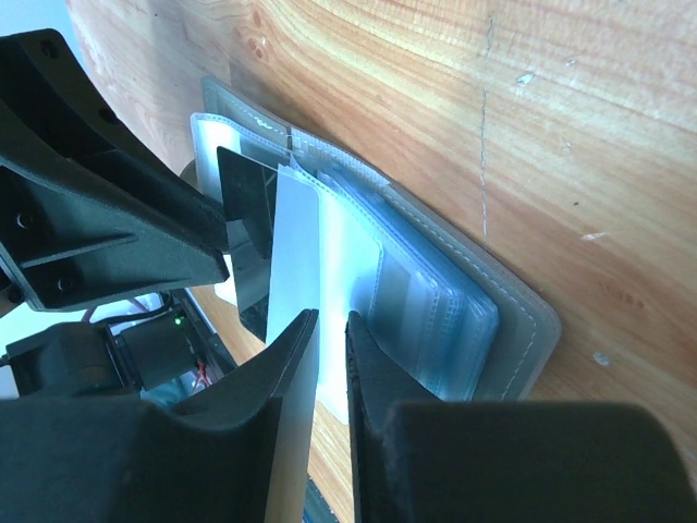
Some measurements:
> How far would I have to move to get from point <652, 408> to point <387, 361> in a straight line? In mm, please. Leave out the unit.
51
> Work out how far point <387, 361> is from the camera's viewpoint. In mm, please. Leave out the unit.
100
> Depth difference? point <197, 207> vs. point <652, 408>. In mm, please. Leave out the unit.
95
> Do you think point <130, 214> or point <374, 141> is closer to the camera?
point <374, 141>
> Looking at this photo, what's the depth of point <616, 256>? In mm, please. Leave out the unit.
83
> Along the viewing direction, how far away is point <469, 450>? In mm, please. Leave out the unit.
31
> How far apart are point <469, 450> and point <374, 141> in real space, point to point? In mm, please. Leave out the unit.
108
